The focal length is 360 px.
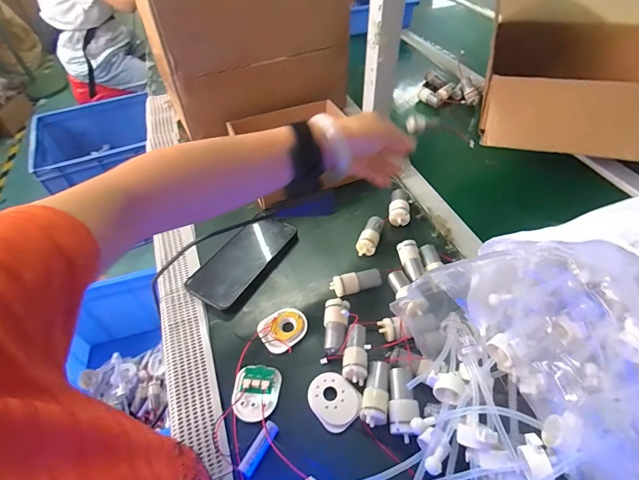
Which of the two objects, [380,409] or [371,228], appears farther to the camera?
[371,228]

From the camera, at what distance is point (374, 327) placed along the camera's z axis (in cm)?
44.6

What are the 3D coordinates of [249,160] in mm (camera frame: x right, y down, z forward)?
(-69, -78, 352)

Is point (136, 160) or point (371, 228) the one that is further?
point (371, 228)

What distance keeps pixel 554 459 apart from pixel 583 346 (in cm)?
13.2

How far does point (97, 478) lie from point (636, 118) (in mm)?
822

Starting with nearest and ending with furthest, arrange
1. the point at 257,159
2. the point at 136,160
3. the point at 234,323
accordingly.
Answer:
the point at 136,160, the point at 257,159, the point at 234,323

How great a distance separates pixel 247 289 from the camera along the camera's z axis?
0.475 meters

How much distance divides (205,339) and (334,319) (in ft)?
0.530

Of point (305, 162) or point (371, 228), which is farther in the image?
point (371, 228)

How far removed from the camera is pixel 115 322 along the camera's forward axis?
0.901 meters

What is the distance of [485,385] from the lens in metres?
0.337

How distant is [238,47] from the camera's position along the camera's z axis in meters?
0.656

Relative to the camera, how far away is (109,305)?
87.6cm

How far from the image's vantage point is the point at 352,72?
3.763 ft

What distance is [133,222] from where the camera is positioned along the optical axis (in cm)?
33.1

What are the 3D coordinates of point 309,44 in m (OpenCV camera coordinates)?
(-0.019, -0.381, 0.704)

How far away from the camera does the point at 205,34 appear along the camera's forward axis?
0.609m

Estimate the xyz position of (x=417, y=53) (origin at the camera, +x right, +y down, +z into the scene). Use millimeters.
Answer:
(308, -588, 1136)

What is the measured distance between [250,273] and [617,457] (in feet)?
1.355

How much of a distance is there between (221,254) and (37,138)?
135.3cm

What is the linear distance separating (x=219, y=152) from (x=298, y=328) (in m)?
0.226

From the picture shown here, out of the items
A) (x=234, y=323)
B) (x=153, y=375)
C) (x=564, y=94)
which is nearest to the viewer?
(x=234, y=323)
